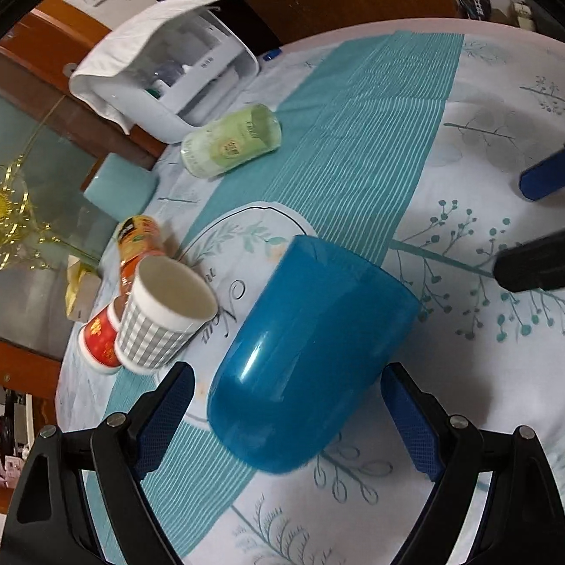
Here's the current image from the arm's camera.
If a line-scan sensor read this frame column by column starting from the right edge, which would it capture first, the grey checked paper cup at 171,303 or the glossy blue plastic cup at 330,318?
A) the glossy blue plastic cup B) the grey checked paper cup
A)
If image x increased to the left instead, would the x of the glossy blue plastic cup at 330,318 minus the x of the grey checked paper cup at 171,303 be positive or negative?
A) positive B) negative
B)
